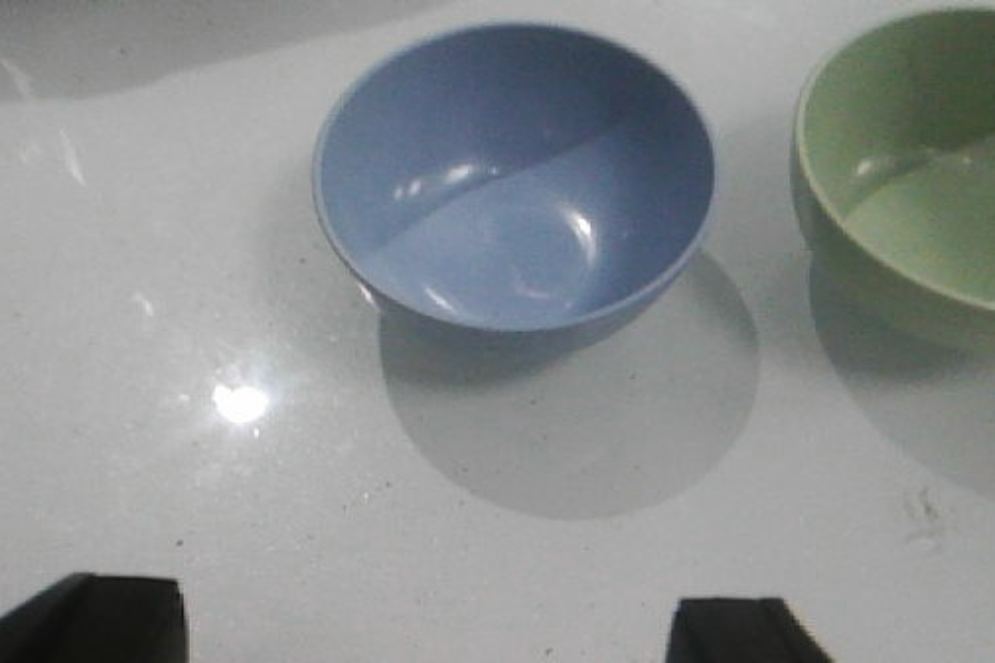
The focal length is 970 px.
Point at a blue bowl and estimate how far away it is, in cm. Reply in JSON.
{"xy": [512, 176], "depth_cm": 38.0}
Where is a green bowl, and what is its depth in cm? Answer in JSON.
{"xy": [930, 148], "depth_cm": 36.3}
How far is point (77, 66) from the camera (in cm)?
43.2
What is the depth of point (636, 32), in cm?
42.7
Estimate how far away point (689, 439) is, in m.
0.33
